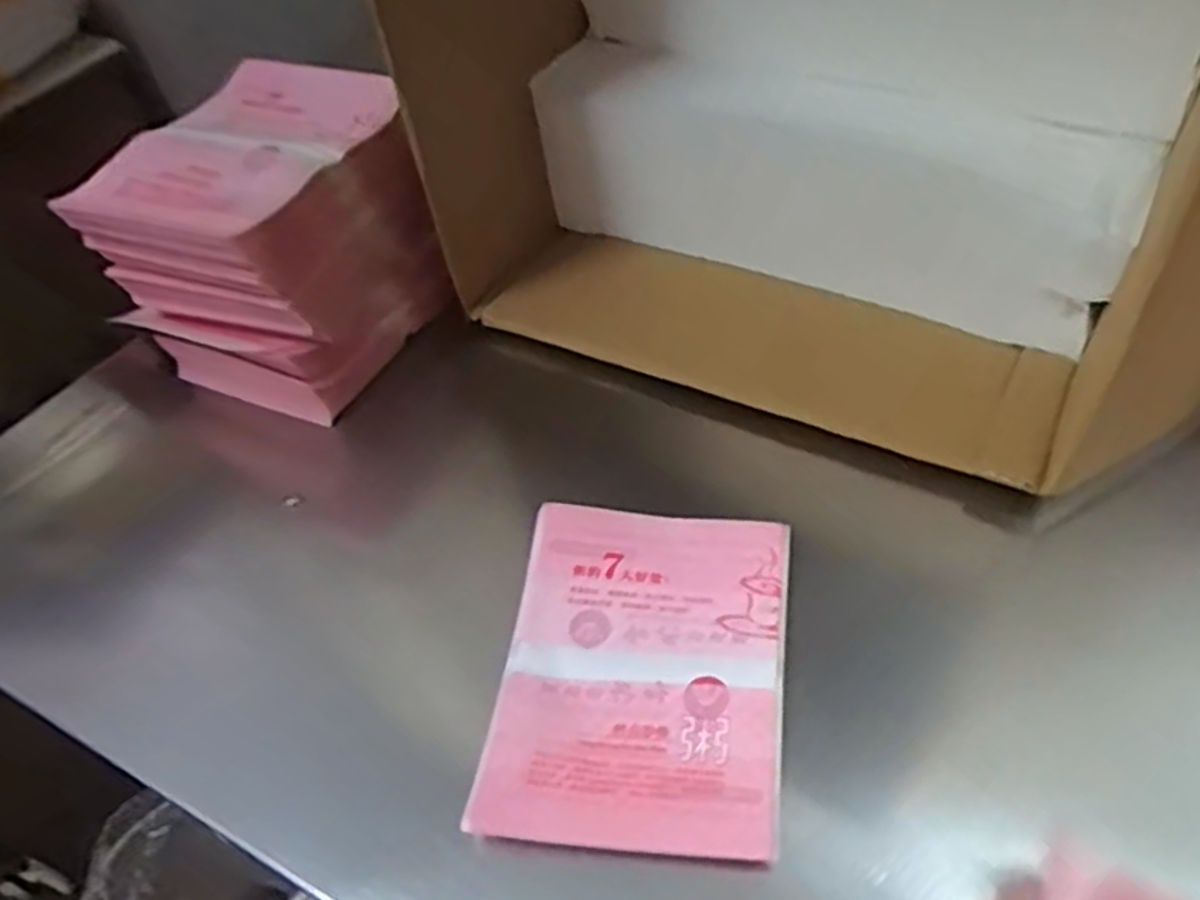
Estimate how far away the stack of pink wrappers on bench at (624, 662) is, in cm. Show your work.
Endpoints: (628, 511), (628, 853)
True size ≈ 15.4 cm
Size in the image = 853 - 511 = 342 px
Focal length ≈ 870 px
Distance from the camera = focal length × true size / size in the image = 870 × 15.4 / 342 = 39.2 cm
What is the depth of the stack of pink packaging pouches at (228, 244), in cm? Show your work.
Endpoints: (117, 321), (401, 123)
True size ≈ 20.9 cm
Size in the image = √((401 - 117)² + (321 - 123)²) = 346 px
Distance from the camera = focal length × true size / size in the image = 870 × 20.9 / 346 = 52.6 cm
